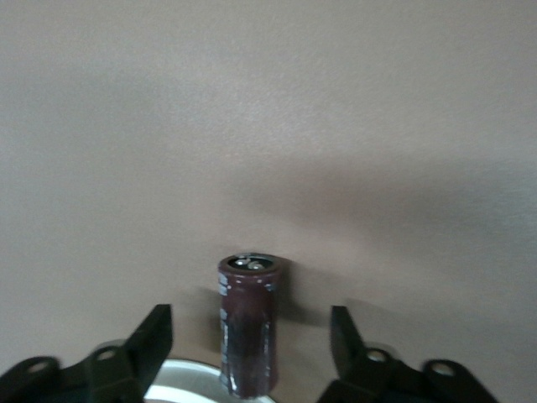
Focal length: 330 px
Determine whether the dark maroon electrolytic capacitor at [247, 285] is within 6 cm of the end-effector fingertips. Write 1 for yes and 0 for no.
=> 1
